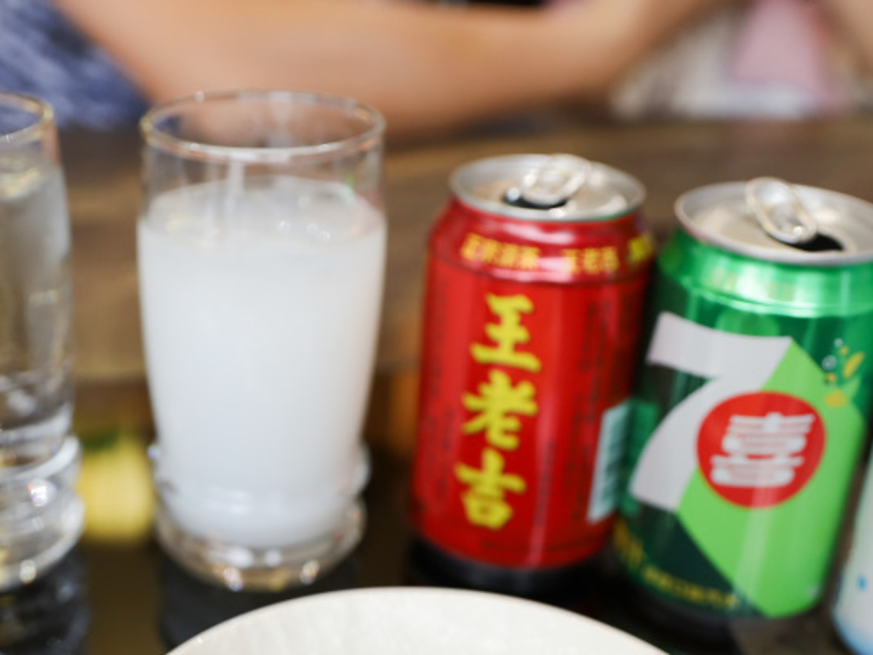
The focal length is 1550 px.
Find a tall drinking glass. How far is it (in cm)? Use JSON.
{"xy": [259, 326], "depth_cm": 42.9}
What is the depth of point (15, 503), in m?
0.48
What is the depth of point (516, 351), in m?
0.42
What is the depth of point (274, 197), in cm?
43.3
